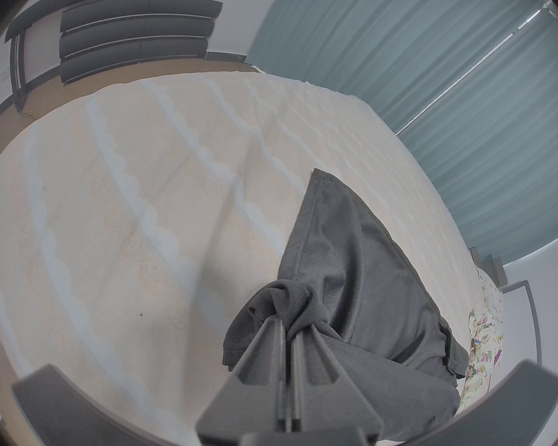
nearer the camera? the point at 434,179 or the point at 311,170 point at 311,170
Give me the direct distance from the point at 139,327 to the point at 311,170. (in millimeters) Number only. 235
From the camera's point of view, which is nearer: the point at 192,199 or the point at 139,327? point at 139,327
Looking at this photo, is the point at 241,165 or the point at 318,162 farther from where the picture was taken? point at 318,162
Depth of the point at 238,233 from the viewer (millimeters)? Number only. 134
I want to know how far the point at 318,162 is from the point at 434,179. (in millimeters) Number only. 1474
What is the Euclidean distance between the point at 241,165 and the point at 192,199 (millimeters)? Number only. 63
